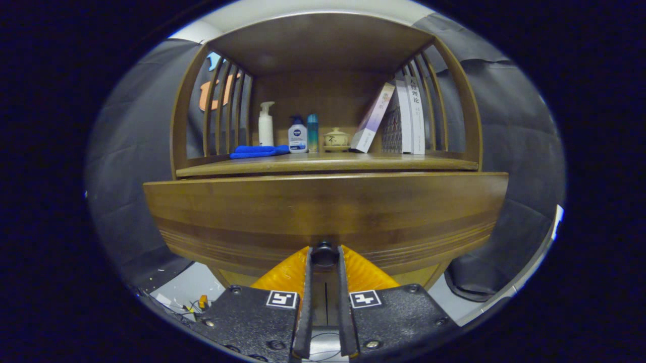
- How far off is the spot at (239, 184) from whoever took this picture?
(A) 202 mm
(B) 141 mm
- B
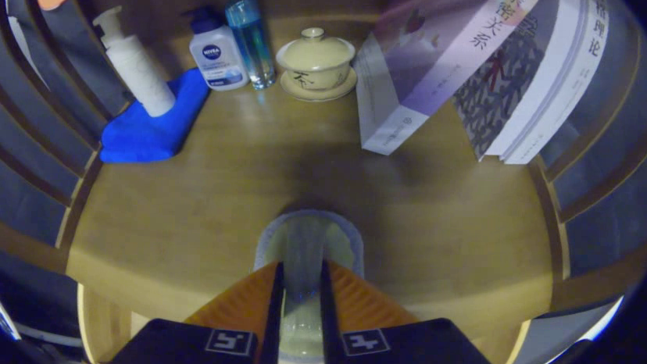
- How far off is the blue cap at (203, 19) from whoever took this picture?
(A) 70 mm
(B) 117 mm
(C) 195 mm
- C
